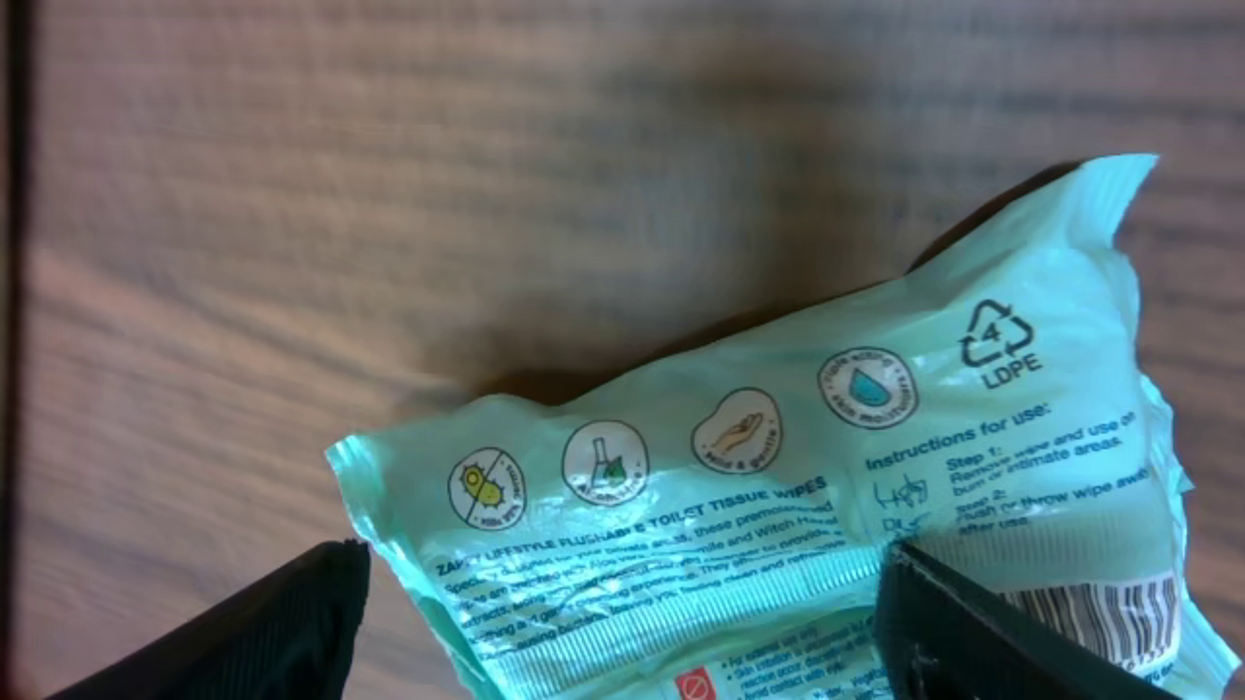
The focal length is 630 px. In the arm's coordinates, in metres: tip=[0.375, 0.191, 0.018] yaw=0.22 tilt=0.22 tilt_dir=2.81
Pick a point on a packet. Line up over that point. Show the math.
Packet: at (633, 535)
Going straight down, the gripper lands at: (616, 576)
Error right in the picture ≈ 0.003 m
Error up in the picture ≈ 0.008 m
Picture right, in the arm's axes = (cos(yaw), sin(yaw)) = (cos(0.22), sin(0.22)) = (0.976, 0.218)
Picture up, in the arm's axes = (-sin(yaw), cos(yaw)) = (-0.218, 0.976)
Move = error right × picture right + error up × picture up = 0.003 × (0.976, 0.218) + 0.008 × (-0.218, 0.976) = (0.001, 0.008) m
Target = tip + move = (0.375, 0.191) + (0.001, 0.008) = (0.376, 0.199) m
Length of the move = √(0.001² + 0.008²) = 0.008 m
Already lined up (within 0.02 m)? 0.008 < 0.02, so yes
